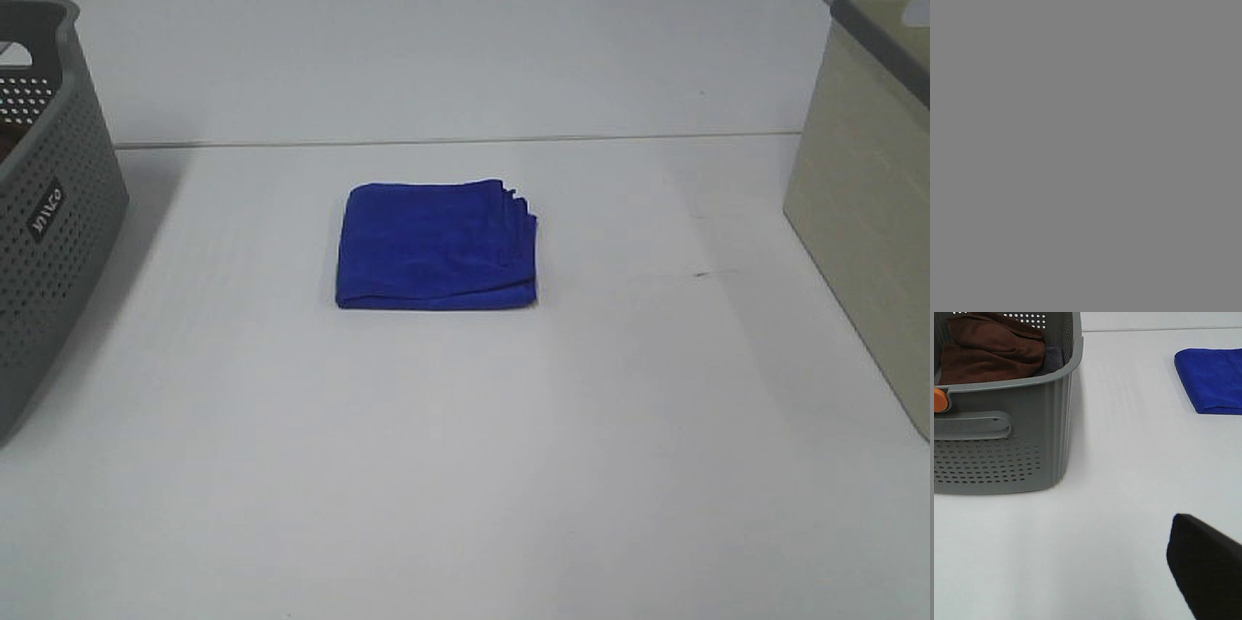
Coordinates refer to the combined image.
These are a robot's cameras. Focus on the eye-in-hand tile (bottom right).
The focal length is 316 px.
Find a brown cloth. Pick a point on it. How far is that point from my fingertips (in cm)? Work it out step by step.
Where the fingertips would meet: at (1044, 534), depth ≈ 12.1 cm
Brown cloth: at (995, 347), depth ≈ 51.0 cm
Ahead = object depth - fingertip depth = 51.0 - 12.1 = 38.9 cm
Right of the fingertips ≈ -7.9 cm
Down from the fingertips ≈ -19.9 cm
Straight-line distance = √(ahead² + right² + down²) = √(38.9² + (-7.9)² + (-19.9)²) = 44.4 cm
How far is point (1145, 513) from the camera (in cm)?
38.9
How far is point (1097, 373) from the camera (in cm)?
56.3
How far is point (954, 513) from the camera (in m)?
0.403
